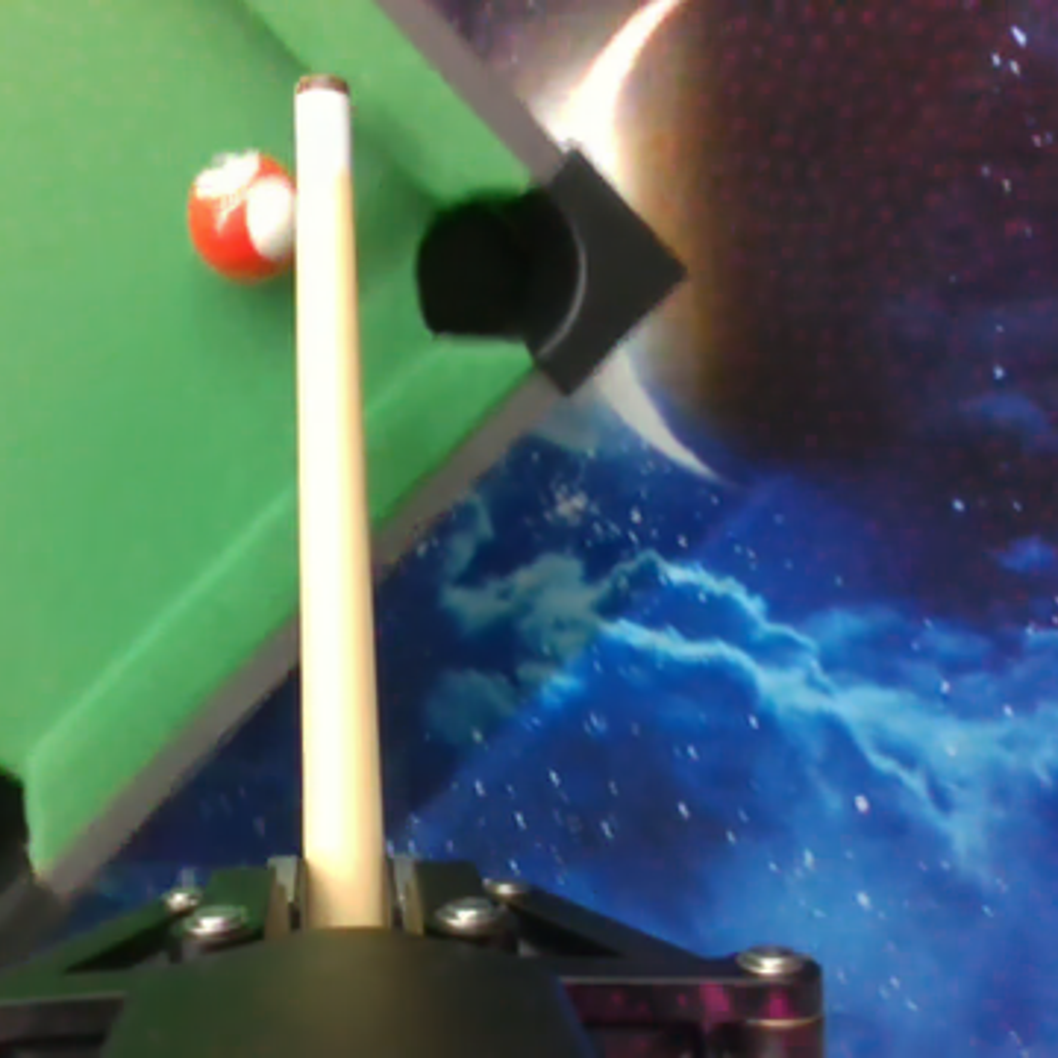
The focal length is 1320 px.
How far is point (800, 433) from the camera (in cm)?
37.2
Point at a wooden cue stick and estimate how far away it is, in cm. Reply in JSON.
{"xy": [342, 797], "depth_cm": 16.4}
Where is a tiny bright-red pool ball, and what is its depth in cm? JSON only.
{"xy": [236, 192], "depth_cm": 27.1}
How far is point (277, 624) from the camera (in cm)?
28.8
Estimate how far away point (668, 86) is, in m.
0.357
